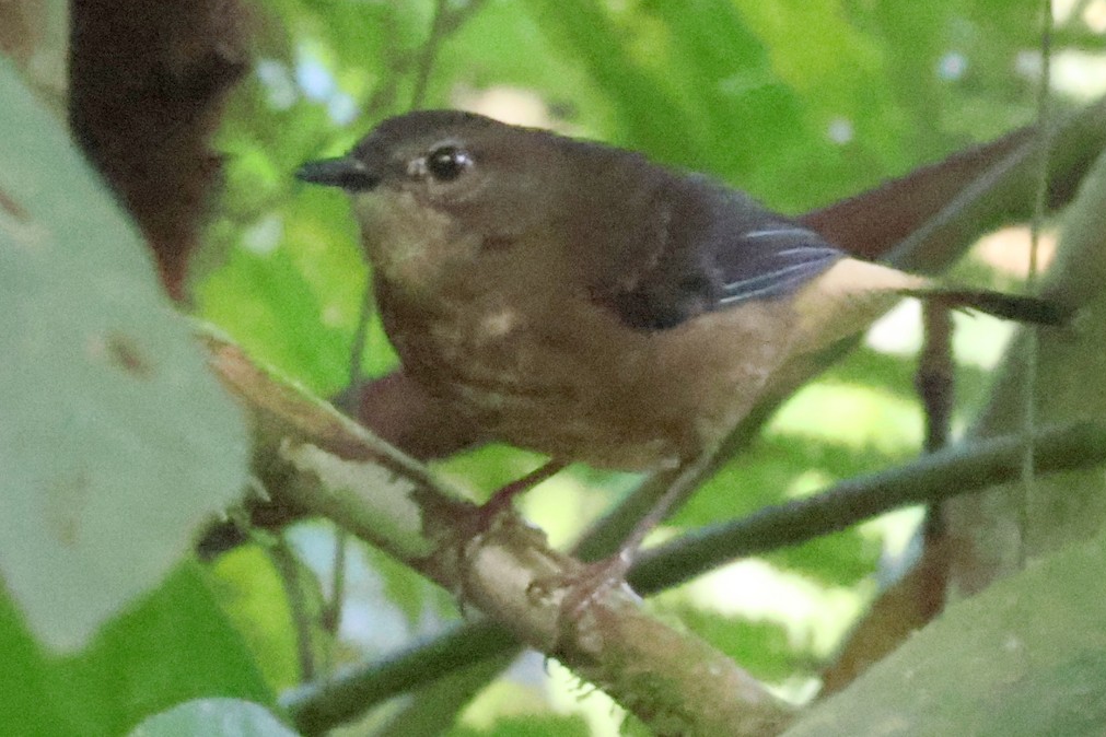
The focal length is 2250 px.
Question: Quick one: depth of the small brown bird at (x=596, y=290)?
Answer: Roughly 360 millimetres from the viewpoint.

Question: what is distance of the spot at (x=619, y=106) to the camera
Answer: Roughly 391 millimetres from the viewpoint.

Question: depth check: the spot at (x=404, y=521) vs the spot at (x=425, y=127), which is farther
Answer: Probably the spot at (x=425, y=127).

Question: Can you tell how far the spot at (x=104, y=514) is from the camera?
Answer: The spot at (x=104, y=514) sits about 175 millimetres away.

